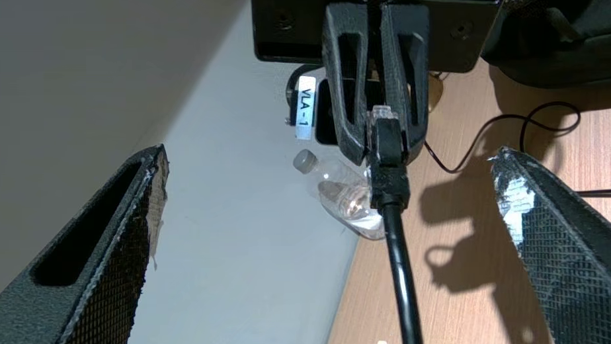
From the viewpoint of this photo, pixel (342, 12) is 18.4 cm away.
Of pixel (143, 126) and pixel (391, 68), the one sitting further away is pixel (143, 126).
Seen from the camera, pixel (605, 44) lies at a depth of 42.4 cm.
